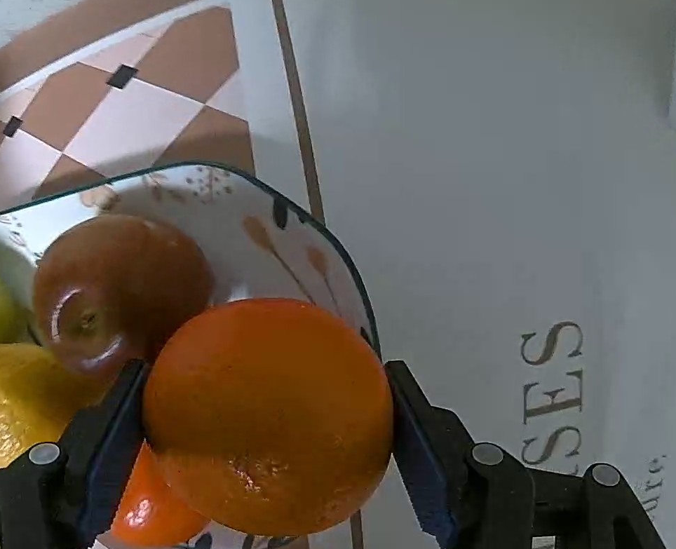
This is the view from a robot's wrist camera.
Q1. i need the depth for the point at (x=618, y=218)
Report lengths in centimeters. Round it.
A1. approximately 15 centimeters

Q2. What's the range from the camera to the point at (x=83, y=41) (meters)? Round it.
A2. approximately 0.18 meters

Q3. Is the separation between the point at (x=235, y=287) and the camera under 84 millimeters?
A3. no

